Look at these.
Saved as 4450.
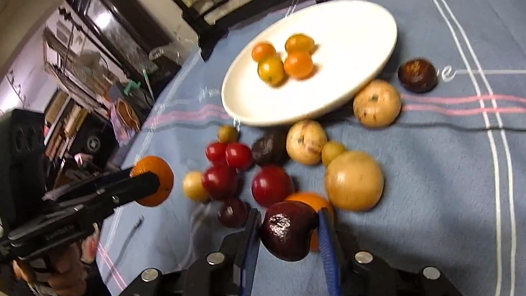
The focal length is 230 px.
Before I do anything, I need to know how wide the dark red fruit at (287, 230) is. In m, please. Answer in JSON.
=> {"answer_m": 0.025}
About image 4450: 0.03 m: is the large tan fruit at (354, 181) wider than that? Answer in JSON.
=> {"answer": true}
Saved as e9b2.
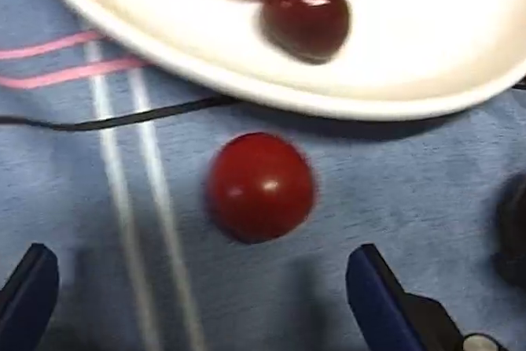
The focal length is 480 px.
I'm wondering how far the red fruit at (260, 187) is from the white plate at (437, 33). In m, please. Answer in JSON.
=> {"answer_m": 0.111}
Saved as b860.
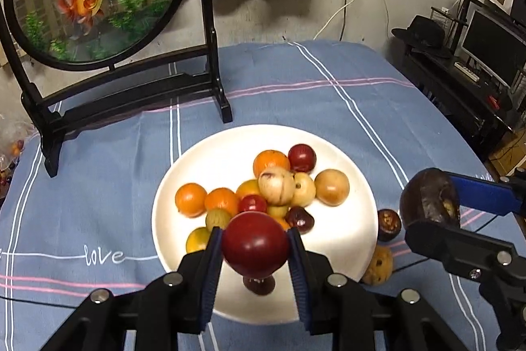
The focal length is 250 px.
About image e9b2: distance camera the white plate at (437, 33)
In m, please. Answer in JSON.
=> {"answer_m": 0.183}
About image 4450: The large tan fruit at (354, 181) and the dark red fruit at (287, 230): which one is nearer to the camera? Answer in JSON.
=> {"answer": "dark red fruit"}
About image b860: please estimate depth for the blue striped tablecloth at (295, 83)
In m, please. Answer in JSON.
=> {"answer_m": 0.452}
